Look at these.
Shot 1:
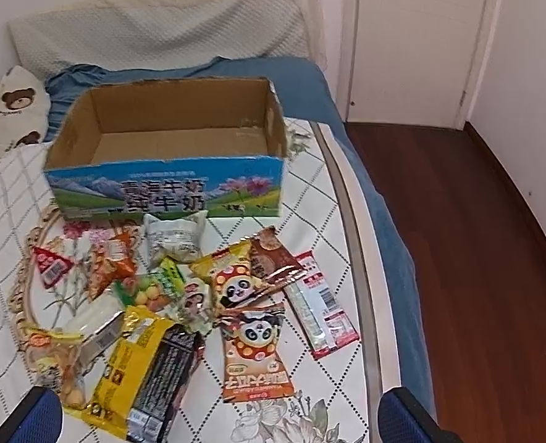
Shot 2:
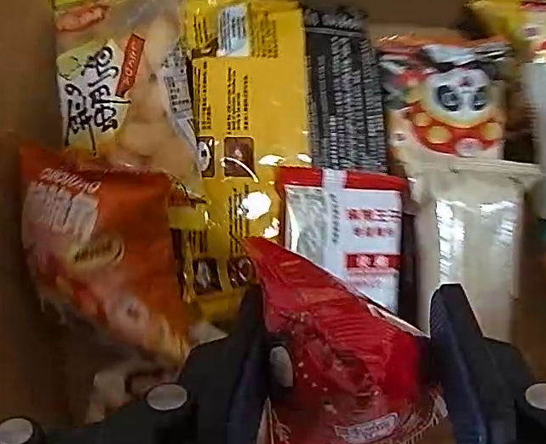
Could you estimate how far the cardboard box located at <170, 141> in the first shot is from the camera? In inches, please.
Approximately 26.1 in

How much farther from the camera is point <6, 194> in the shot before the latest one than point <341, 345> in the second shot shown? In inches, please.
19.1 in

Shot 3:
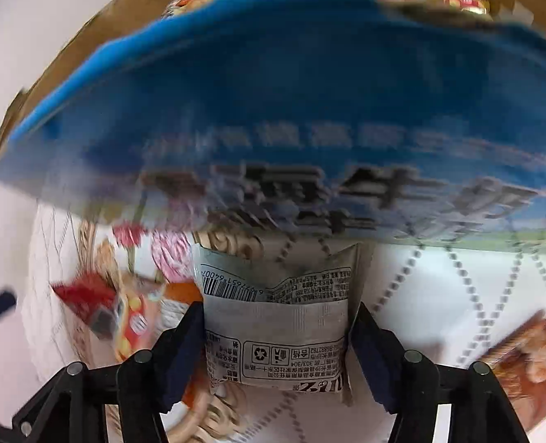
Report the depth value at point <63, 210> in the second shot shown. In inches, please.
Approximately 6.8 in

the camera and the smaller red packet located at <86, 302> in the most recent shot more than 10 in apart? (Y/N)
N

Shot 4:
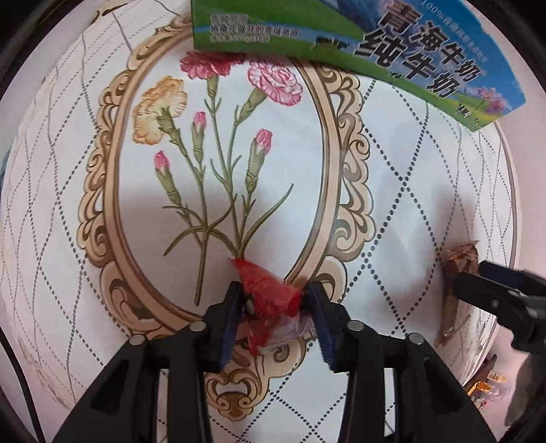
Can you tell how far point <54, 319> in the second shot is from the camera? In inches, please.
Approximately 7.9 in

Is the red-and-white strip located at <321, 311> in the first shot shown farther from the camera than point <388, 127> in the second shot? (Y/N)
Y

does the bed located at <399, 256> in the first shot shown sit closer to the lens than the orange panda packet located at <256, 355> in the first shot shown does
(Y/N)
N

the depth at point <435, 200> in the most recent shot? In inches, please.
Approximately 4.4 in

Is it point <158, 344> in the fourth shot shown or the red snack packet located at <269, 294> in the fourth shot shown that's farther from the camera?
The red snack packet located at <269, 294> in the fourth shot shown

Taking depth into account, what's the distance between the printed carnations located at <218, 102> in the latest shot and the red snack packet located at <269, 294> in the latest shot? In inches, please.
Approximately 4.2 in

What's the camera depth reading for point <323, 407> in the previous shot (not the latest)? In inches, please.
Approximately 4.1 in

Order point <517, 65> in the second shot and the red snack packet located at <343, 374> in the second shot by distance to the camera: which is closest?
The red snack packet located at <343, 374> in the second shot

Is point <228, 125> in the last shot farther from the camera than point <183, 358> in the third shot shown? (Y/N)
Y

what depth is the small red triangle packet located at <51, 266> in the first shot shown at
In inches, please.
Approximately 18.9 in

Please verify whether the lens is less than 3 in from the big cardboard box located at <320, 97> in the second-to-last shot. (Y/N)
Y

